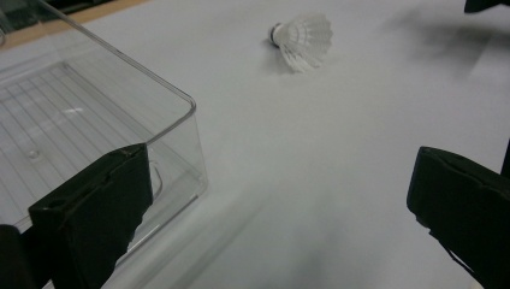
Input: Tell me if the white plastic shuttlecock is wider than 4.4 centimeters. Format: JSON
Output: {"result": true}
